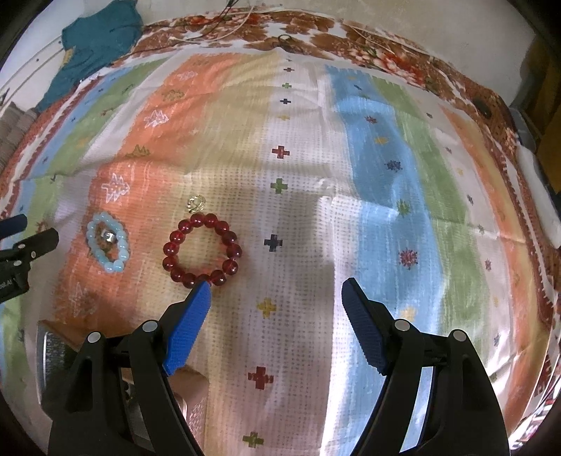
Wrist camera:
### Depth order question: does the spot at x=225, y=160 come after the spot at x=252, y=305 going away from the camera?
Yes

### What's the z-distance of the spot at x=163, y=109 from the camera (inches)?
10.3 in

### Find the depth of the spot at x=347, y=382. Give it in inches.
5.6 in

